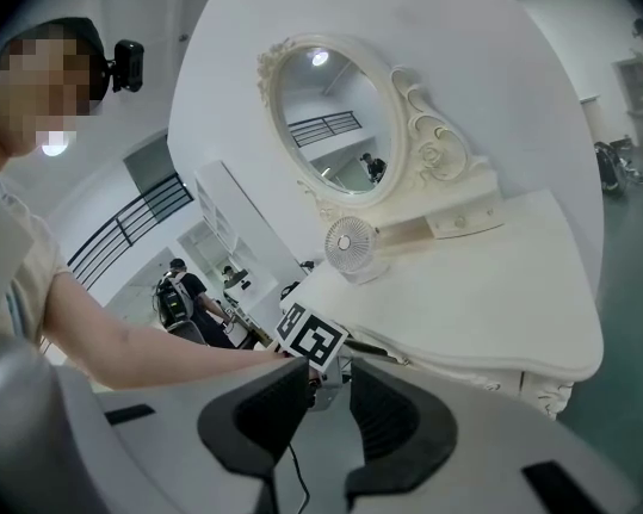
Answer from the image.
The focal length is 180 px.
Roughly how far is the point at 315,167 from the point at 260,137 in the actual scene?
42.8 cm

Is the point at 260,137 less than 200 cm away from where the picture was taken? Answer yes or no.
yes

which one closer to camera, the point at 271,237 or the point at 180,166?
the point at 271,237

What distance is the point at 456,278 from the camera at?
27.0 cm

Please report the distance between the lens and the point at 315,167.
77.4 cm

